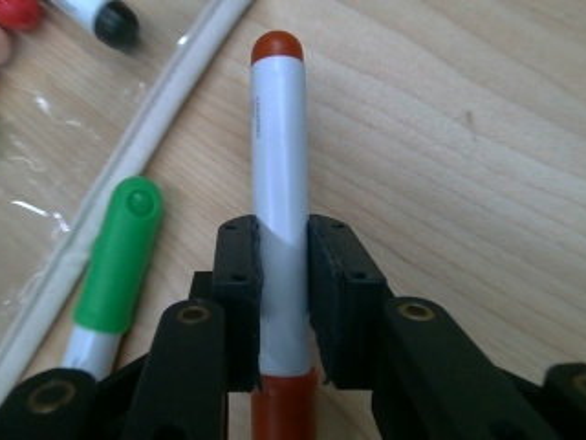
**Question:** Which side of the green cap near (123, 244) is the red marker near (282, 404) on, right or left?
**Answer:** right

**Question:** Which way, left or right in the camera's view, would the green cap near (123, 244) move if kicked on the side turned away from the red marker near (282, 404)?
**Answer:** right

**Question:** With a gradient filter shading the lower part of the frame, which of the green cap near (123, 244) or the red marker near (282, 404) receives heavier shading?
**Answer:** the red marker

